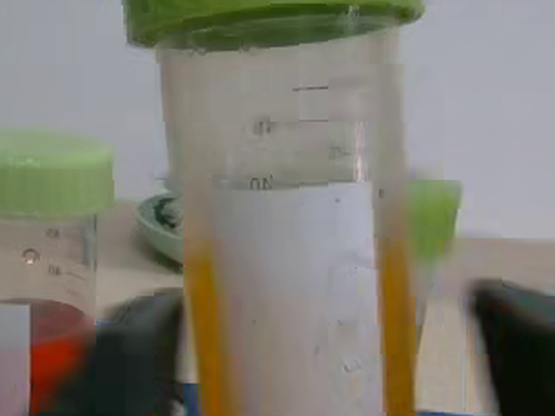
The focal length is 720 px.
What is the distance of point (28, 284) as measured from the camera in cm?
14.3

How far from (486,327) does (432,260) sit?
0.058m

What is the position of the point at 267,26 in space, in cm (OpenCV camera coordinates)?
(-0.1, -1.9, 7.9)

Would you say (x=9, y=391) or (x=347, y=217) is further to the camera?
(x=9, y=391)

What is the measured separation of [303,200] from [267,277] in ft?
0.034

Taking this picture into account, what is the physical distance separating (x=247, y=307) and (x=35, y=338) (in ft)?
0.251

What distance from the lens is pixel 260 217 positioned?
84 millimetres

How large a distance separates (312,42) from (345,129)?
0.010 metres

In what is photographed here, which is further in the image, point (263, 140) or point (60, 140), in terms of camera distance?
point (60, 140)

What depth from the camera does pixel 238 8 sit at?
0.077 metres

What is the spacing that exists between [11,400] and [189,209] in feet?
0.272

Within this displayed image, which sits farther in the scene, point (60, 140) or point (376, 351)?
point (60, 140)

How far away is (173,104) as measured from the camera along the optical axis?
90 millimetres

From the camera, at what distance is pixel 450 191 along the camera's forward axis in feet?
0.493

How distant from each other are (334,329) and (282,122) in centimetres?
2.5

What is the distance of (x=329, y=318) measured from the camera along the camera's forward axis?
0.085 metres

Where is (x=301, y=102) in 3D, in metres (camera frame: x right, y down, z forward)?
(0.003, -0.011, 0.080)

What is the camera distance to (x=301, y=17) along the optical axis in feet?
0.254

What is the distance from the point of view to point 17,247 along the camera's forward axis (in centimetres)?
14.1

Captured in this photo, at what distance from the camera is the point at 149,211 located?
1.730 ft

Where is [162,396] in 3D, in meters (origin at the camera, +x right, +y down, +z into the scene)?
(-0.014, 0.022, 0.083)
